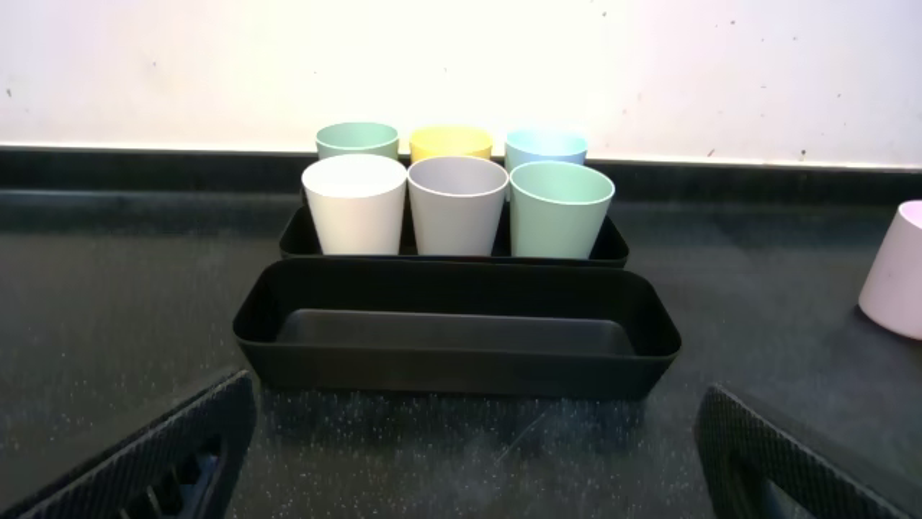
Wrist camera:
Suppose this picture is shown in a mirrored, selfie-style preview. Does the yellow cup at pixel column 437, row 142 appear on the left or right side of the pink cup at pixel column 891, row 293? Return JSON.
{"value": "right"}

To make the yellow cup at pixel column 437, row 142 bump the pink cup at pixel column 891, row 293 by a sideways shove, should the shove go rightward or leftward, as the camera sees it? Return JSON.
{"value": "rightward"}

